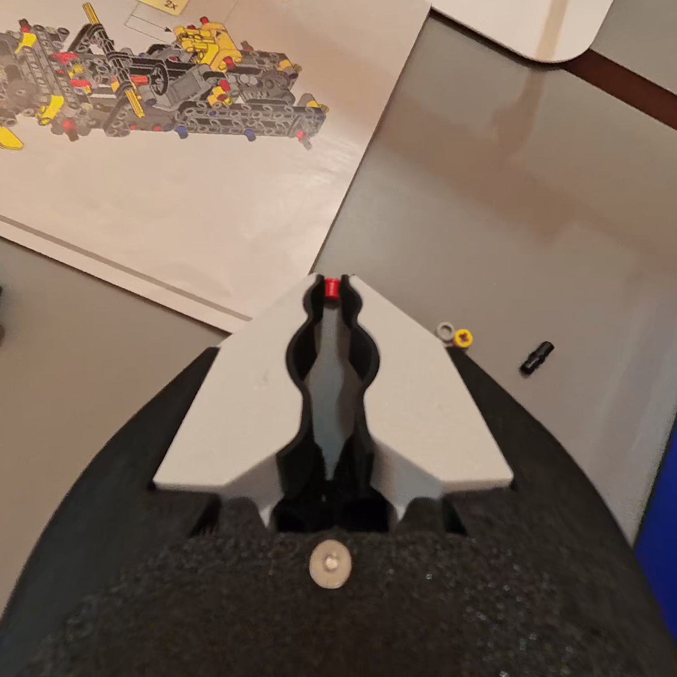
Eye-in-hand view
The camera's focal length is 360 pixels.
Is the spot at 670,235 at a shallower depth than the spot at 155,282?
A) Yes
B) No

B)

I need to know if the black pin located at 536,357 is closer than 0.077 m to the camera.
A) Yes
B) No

B)

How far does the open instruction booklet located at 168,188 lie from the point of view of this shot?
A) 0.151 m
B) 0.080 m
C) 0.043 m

A)

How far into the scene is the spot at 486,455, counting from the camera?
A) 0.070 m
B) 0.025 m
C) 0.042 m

A)

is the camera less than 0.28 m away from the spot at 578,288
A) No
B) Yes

B)

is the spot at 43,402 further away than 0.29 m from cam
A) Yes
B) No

B)

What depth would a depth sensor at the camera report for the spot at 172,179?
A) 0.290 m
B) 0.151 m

B)

